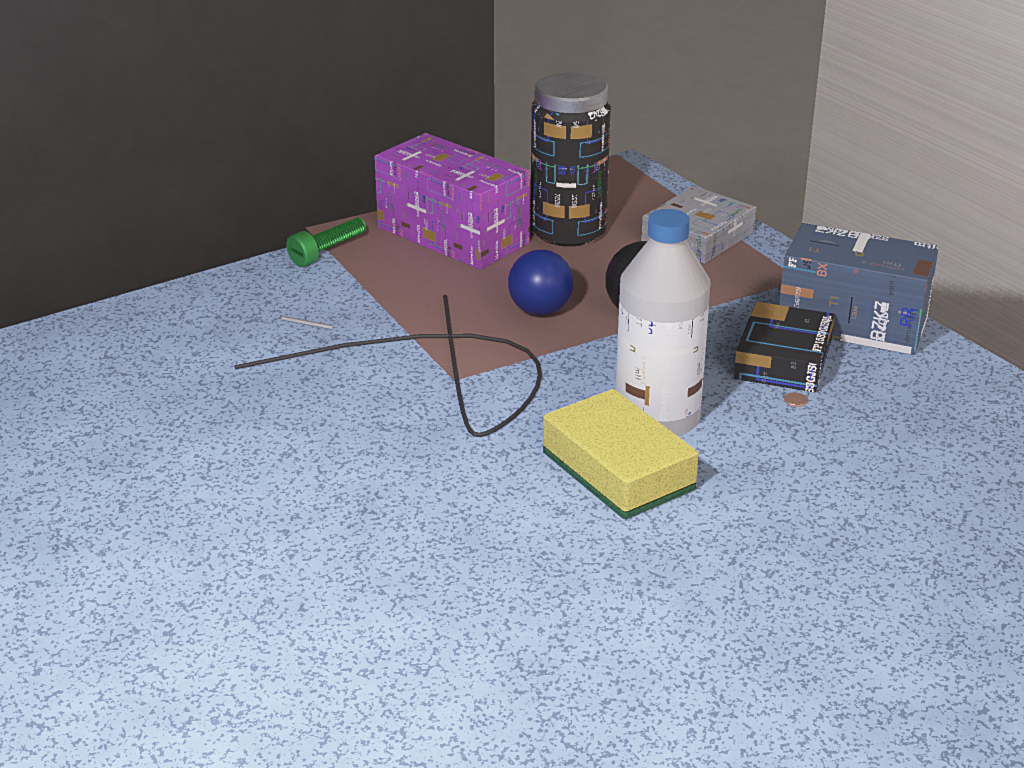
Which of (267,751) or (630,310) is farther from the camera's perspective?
(630,310)

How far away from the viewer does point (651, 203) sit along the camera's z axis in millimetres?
1570

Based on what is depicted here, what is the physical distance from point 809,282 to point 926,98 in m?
0.45

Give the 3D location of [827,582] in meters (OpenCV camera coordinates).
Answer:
(0.213, 0.134, 1.082)

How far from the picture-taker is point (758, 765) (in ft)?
3.08

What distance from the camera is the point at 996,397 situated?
1276 mm

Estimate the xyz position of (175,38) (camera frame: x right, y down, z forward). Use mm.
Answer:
(-345, -355, 1646)

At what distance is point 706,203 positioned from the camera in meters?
1.51

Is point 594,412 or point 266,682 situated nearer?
point 266,682

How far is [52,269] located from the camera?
1.69m

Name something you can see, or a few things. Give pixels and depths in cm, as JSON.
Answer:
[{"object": "box", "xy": [453, 200], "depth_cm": 143.8}]

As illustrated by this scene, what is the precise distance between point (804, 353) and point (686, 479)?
187 mm

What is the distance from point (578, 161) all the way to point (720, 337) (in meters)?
0.22

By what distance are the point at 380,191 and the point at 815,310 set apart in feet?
1.40

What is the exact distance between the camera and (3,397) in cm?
127.4

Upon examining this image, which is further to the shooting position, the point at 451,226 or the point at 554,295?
the point at 451,226

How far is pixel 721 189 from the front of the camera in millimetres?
3364

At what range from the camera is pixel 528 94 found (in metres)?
3.80
